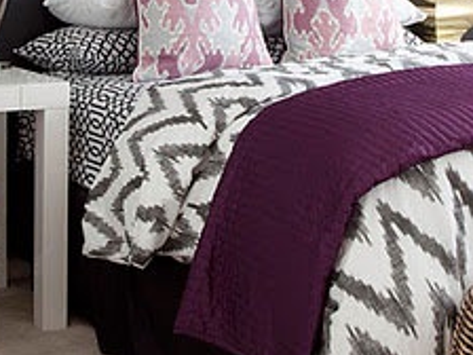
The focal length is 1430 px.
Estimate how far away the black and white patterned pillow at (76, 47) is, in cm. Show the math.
Edges: (15, 51), (137, 51)
Physical span ≈ 36.0 cm
Span in pixels = 137 - 15 = 122 px
Depth = focal length * physical span / span in pixels = 1430 * 36.0 / 122 = 422.0 cm
